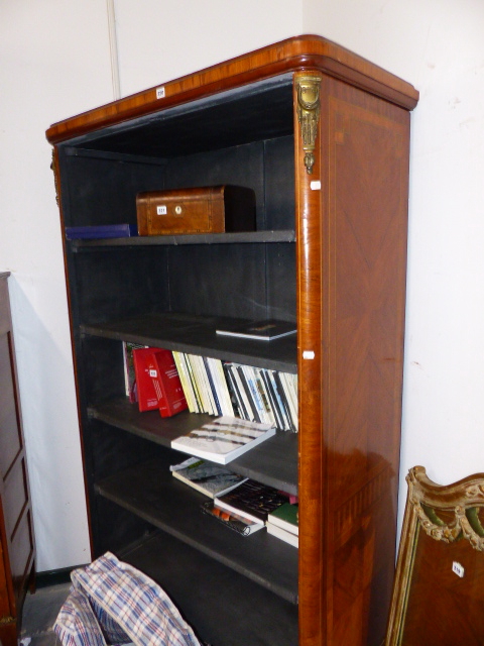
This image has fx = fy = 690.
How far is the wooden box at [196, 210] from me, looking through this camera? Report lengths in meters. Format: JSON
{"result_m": 2.26}
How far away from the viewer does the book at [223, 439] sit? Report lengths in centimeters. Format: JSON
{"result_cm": 231}
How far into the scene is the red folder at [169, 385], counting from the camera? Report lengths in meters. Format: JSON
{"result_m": 2.63}
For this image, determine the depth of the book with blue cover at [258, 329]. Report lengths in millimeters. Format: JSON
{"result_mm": 2421}
